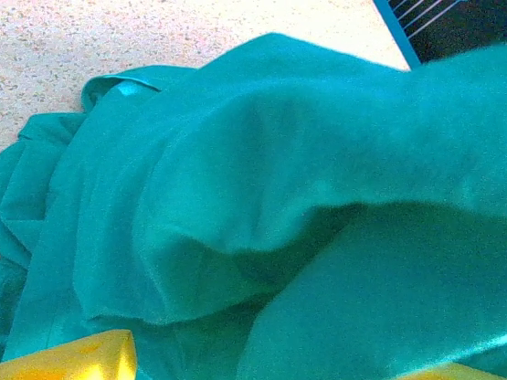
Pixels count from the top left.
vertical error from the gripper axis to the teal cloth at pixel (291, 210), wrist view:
up by 5 cm
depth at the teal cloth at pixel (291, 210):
6 cm
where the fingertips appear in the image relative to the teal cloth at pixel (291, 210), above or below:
below
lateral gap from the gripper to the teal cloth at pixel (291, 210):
right by 1 cm
